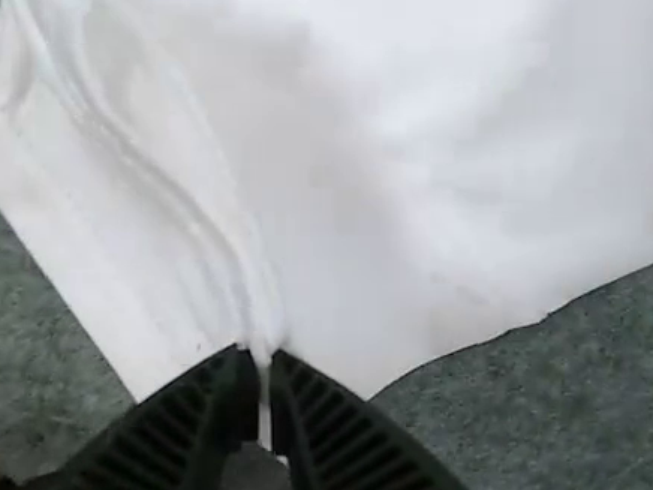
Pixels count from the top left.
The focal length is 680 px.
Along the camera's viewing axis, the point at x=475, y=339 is 0.171 m out.
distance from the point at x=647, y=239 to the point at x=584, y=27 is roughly 0.053 m
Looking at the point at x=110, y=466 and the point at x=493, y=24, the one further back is the point at x=493, y=24.
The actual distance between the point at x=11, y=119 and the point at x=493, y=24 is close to 0.103 m.
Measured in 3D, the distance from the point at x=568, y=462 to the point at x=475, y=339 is 0.055 m.
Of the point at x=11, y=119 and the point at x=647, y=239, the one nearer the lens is the point at x=11, y=119.
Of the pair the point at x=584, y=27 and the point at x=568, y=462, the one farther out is the point at x=568, y=462.
